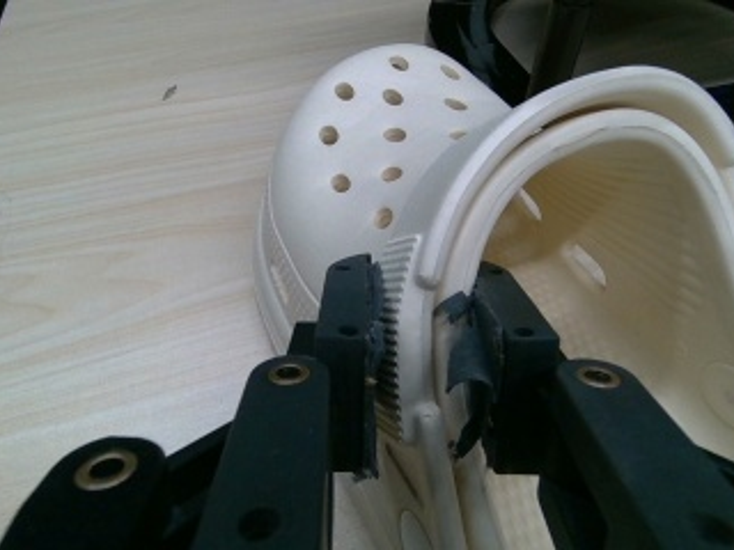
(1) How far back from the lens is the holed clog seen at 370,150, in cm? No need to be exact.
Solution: 16 centimetres
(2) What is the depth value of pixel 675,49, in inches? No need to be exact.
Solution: 12 inches
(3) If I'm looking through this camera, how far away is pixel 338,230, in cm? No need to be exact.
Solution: 14 centimetres
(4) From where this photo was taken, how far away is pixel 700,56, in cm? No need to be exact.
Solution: 31 centimetres
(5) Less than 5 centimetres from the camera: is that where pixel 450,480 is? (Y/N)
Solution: N
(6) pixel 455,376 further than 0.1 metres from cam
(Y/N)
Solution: N
